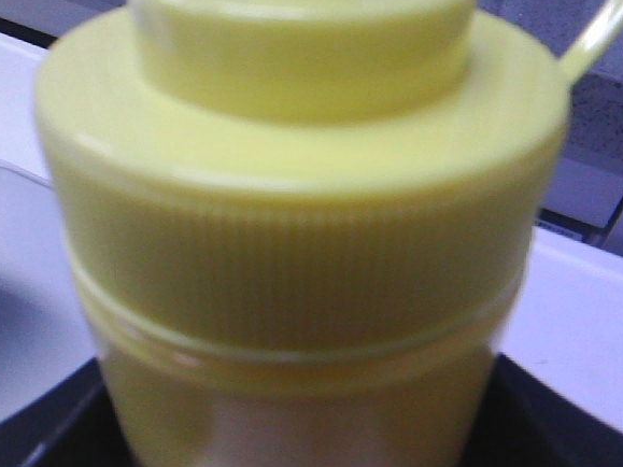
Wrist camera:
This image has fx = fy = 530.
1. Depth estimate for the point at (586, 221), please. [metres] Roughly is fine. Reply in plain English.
Close to 0.32 m.
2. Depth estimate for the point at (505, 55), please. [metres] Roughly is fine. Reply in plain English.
Close to 0.12 m.
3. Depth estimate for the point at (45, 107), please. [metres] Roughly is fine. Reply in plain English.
Close to 0.07 m.
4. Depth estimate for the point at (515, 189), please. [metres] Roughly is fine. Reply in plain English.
Close to 0.11 m.
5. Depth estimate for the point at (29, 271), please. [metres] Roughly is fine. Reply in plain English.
Close to 0.20 m.
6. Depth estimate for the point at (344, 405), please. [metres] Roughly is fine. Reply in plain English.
Close to 0.06 m.
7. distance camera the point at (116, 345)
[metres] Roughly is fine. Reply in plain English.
The point at (116, 345) sits about 0.07 m away.
